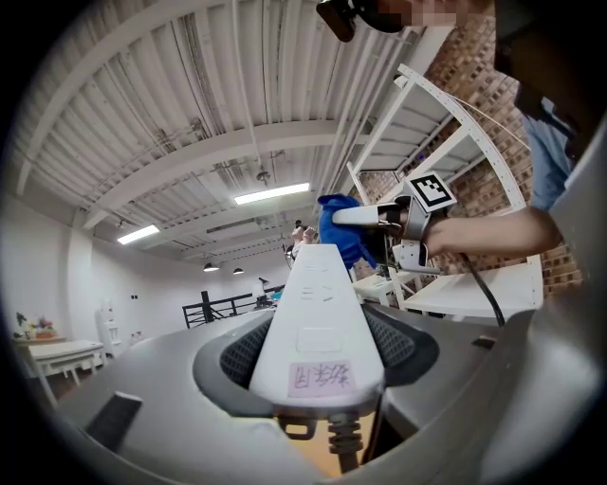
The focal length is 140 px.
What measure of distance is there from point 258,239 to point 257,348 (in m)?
4.361

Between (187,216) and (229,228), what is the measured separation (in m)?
1.018

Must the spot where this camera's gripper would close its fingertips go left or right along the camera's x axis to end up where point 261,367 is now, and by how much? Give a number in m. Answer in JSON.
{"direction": "left", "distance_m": 0.030}

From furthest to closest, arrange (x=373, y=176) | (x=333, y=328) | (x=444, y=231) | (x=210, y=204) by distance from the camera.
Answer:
(x=210, y=204) → (x=373, y=176) → (x=444, y=231) → (x=333, y=328)

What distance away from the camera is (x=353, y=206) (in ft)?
0.732

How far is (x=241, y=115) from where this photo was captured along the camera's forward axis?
1.255m

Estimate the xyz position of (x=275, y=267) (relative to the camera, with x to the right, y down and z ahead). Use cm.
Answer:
(-120.0, 92.0, 451.1)

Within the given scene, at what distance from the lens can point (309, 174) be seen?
2.697 meters

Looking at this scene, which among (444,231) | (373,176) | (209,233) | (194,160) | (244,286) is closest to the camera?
(444,231)

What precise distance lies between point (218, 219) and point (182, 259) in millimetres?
2429

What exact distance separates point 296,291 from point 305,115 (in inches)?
84.60

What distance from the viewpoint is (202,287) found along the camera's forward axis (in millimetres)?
3870

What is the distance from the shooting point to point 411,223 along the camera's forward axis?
0.519 ft

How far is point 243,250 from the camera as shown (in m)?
4.500

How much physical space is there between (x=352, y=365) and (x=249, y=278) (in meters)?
4.845

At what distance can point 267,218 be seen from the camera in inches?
142.74

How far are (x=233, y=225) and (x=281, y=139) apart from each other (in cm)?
251.6

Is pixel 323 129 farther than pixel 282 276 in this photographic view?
No

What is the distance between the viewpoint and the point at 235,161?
6.132 feet

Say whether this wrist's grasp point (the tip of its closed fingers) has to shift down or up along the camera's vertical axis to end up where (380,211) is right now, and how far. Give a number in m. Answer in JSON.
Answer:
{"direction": "up", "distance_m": 0.093}

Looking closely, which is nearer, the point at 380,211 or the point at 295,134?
the point at 380,211

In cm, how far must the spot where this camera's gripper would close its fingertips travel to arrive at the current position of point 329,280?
2.1

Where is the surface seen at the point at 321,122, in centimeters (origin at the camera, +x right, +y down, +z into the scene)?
(11.1, -155.0, 158.5)

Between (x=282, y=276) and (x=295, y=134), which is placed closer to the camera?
(x=295, y=134)

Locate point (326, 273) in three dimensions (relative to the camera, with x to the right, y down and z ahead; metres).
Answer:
(0.012, 0.029, 0.120)

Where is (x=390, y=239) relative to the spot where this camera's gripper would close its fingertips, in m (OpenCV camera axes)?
(0.115, -0.054, 0.102)

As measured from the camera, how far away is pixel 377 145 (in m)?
0.961
